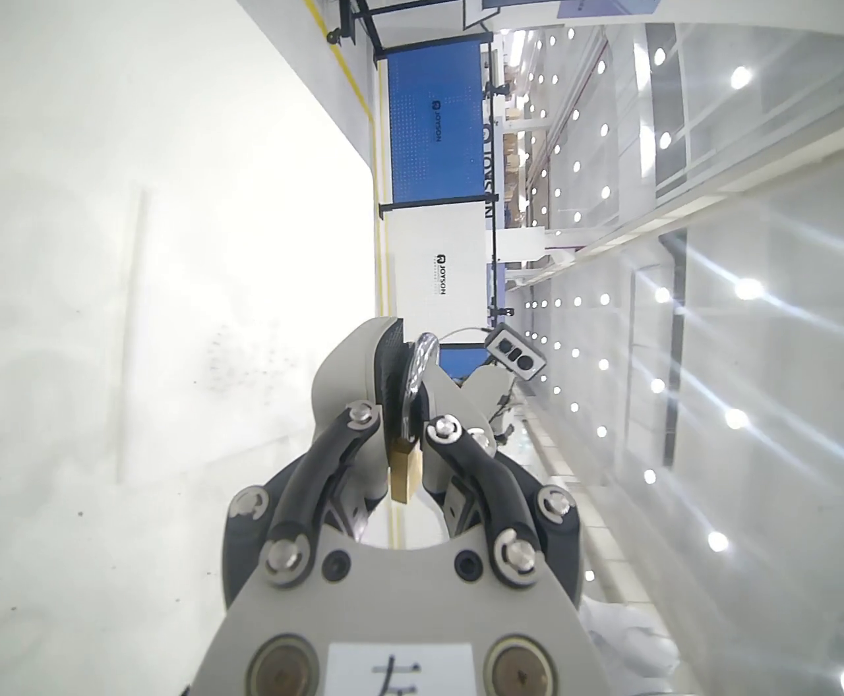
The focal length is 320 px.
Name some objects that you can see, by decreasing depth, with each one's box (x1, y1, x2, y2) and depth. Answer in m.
1. white partition panel: [485, 227, 564, 263], 5.945 m
2. white partition panel: [385, 202, 489, 339], 3.142 m
3. blue partition panel: [439, 343, 489, 380], 3.124 m
4. blue partition panel: [388, 42, 485, 203], 2.875 m

